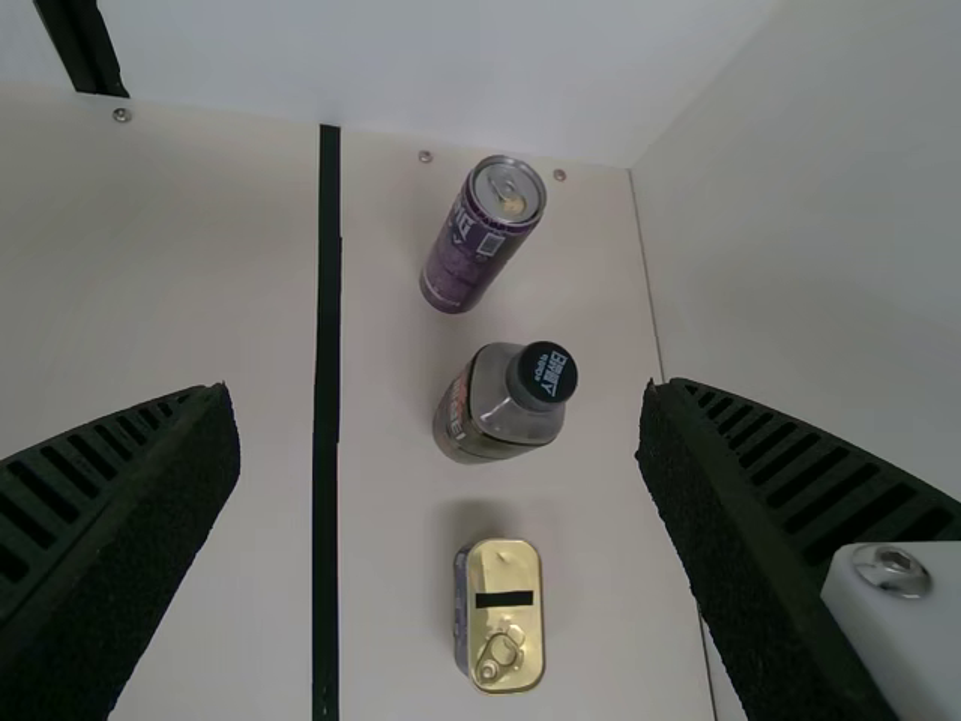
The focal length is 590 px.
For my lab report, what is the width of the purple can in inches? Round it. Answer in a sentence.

In reality, the purple can is 2 in wide.

